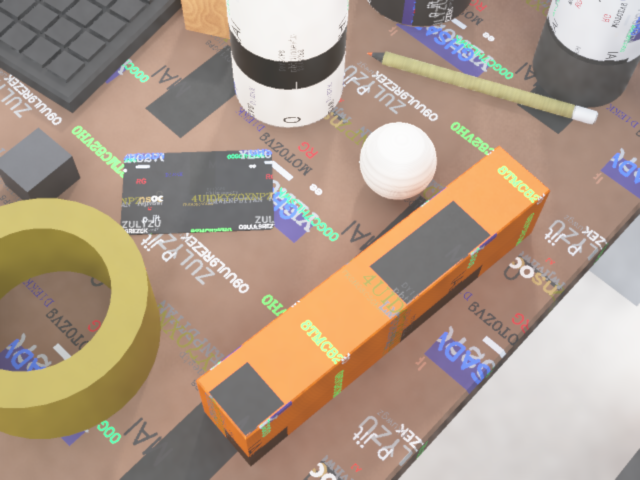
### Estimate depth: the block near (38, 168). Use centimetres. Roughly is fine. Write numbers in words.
Fifty-one centimetres.

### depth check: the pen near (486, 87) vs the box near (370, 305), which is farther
The pen.

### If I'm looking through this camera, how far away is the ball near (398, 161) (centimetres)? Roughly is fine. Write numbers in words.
Fifty centimetres.

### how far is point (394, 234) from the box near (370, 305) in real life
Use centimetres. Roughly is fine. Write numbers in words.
Four centimetres.

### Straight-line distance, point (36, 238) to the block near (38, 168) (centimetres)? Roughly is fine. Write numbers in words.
Six centimetres.

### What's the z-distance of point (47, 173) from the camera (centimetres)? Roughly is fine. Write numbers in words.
Fifty-one centimetres.

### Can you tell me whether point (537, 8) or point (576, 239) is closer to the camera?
Point (576, 239).

